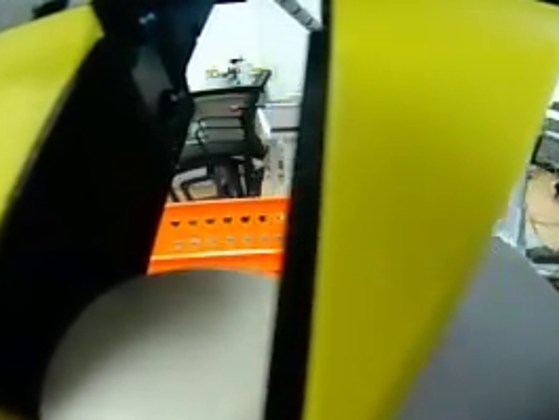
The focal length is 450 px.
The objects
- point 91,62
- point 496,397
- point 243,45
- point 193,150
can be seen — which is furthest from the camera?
point 243,45

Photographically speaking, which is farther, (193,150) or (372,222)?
(193,150)

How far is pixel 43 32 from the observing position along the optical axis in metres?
0.078

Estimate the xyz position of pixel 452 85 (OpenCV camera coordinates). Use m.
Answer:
(0.028, -0.023, 0.071)

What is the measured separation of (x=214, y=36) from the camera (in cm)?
471.0

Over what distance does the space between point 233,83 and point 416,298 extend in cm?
390.6

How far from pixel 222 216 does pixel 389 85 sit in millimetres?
475

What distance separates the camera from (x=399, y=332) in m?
0.059

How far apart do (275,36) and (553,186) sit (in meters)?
3.242

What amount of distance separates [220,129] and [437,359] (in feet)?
8.368

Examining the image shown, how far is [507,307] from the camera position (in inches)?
18.13

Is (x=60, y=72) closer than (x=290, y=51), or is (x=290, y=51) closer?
(x=60, y=72)

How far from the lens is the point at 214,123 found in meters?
2.889

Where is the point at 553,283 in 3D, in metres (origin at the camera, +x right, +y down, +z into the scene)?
(1.432, 0.292, 2.016)

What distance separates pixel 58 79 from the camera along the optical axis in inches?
2.93

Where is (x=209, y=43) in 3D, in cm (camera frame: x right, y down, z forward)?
(-73.9, -189.9, 472.2)

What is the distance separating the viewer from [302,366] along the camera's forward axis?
5.9cm

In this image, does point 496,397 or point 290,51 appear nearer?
point 496,397

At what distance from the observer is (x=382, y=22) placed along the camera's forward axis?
0.245 ft

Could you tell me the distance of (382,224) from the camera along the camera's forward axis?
0.209 ft

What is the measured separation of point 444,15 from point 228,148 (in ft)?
8.151

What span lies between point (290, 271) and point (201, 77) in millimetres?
4842

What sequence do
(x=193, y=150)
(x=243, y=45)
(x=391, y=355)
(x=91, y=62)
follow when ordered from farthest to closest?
(x=243, y=45), (x=193, y=150), (x=91, y=62), (x=391, y=355)
